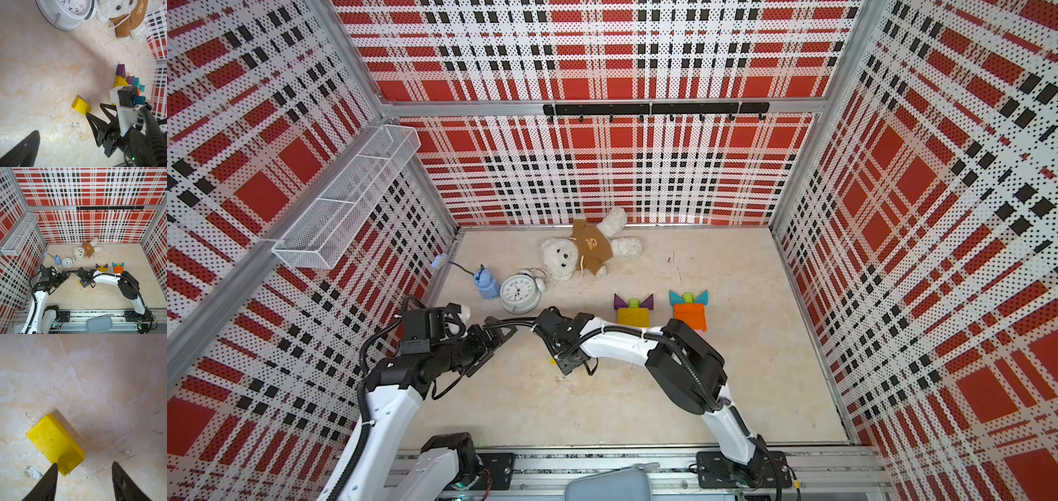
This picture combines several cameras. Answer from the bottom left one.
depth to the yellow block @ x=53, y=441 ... 9.9 centimetres
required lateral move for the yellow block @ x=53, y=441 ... Left
